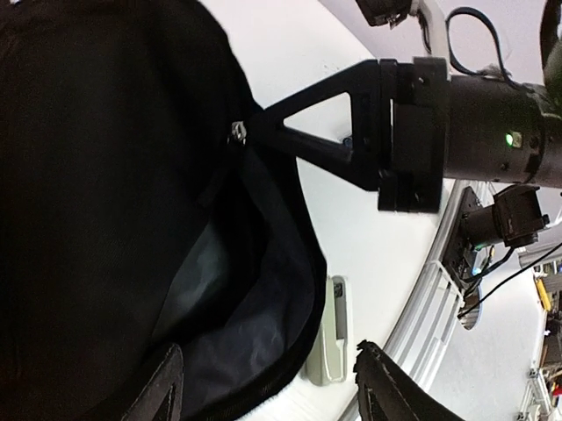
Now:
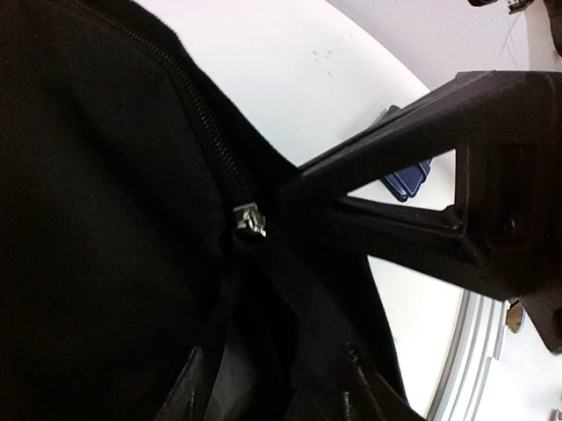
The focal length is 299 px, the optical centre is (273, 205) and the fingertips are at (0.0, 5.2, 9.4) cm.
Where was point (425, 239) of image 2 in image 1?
[326, 149]
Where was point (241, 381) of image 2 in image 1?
[222, 260]
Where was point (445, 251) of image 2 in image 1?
[337, 156]
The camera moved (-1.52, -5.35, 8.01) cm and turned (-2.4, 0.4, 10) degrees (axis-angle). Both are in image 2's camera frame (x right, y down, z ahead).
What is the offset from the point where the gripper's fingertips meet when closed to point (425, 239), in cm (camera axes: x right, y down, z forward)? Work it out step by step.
In image 1: (326, 149)
Lens distortion: large, but it has little effect on this depth
Without the rotation = (326, 149) rotated by (2.4, -0.4, -10) degrees = (313, 128)
Disparity in x = 313 - 425 = -112 px
Pixels from centre = 313 - 273 = 40 px
Depth = (focal length · move right - pixels from centre · move ahead) / disparity = (299 · (-1.52) - 40 · 8.01) / (-112) = (-454.48 - 320.4) / (-112) = -774.88 / (-112) = 6.9 cm
Right of the camera ≈ 3.9 cm
Down from the camera ≈ 0.9 cm
From the fingertips = (right, down, depth) - fingertips = (3.9, 0.9, 6.9) - (0.0, 5.2, 9.4) = (3.9, -4.3, -2.5) cm
If I closed now, would that point be between the fingertips? no
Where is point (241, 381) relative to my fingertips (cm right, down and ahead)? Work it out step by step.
In image 1: (222, 260)
Lens distortion: too large to triangulate
Depth by eye ≈ 13.5 cm
Right of the camera ≈ -1.7 cm
Down from the camera ≈ 9.0 cm
From the fingertips = (right, down, depth) - fingertips = (-1.7, 9.0, 13.5) - (0.0, 5.2, 9.4) = (-1.7, 3.8, 4.1) cm
If I closed now, would that point be between the fingertips? no
